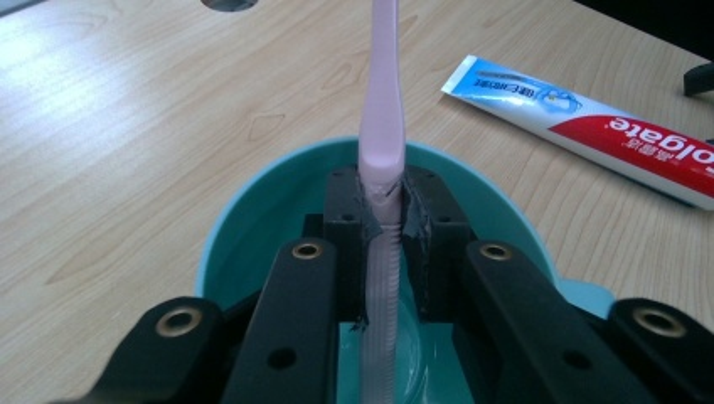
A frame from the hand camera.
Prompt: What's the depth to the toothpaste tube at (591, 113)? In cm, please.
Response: 23.9

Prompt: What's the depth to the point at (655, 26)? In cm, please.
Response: 38.9

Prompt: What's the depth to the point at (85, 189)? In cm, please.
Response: 20.1

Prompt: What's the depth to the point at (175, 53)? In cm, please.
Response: 26.6

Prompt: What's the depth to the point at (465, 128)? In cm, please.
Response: 25.8

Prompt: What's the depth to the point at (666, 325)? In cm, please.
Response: 6.3

